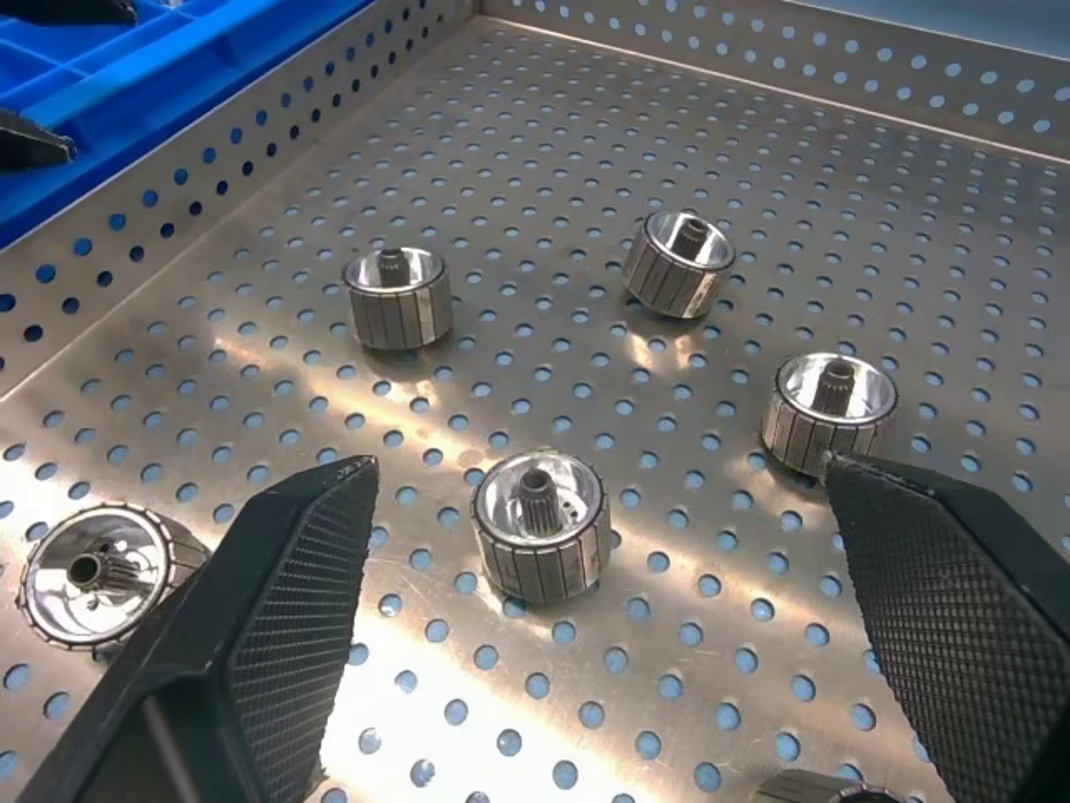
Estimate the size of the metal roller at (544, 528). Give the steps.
Physical span ~ 4.2 cm
Opposite edges: (526, 454), (562, 599)
Span in pixels = sqrt((562 - 526)**2 + (599 - 454)**2) = 149 px
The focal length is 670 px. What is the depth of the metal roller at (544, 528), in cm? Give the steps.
Distance = focal length * physical span / span in pixels = 670 * 4.2 / 149 = 18.9 cm
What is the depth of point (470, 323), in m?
0.26
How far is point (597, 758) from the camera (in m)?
0.17
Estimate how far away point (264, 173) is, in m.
0.30
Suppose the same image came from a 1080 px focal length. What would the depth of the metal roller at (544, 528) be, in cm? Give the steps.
Distance = focal length * physical span / span in pixels = 1080 * 4.2 / 149 = 30.4 cm
